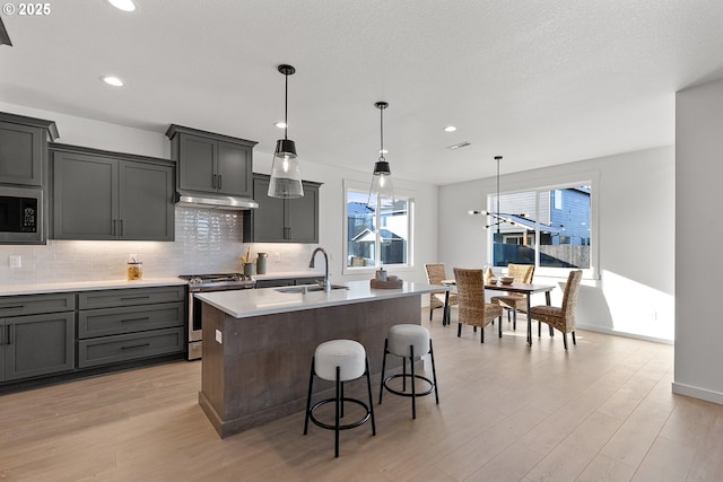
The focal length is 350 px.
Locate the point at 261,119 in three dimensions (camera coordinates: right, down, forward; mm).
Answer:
(-1067, -1302, 3729)

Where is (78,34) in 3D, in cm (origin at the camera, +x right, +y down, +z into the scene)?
(-181, -133, 224)

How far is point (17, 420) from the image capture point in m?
2.56

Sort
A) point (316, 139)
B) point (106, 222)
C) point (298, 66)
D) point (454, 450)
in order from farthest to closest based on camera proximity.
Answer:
point (316, 139) → point (106, 222) → point (298, 66) → point (454, 450)

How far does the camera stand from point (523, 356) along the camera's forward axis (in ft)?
13.5

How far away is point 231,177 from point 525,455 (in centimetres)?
398

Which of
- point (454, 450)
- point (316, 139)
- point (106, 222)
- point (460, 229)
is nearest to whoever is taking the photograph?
point (454, 450)

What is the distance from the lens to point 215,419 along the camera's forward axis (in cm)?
246

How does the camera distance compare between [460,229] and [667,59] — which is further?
[460,229]

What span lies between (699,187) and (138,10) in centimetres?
432

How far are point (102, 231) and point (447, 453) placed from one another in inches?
149

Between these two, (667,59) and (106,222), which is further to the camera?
(106,222)

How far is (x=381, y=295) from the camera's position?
2846 millimetres

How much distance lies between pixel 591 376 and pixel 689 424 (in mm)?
948

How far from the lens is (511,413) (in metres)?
2.70

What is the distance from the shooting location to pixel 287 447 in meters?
2.24

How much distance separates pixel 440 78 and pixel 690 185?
2.34 meters

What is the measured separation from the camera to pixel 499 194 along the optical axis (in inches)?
260

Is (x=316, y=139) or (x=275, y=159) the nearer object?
(x=275, y=159)

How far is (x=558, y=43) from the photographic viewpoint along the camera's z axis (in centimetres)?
231

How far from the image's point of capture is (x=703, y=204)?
2.92 metres

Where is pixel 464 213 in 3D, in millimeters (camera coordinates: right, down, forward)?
(2109, -553, 7129)

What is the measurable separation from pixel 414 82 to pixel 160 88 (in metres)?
2.16
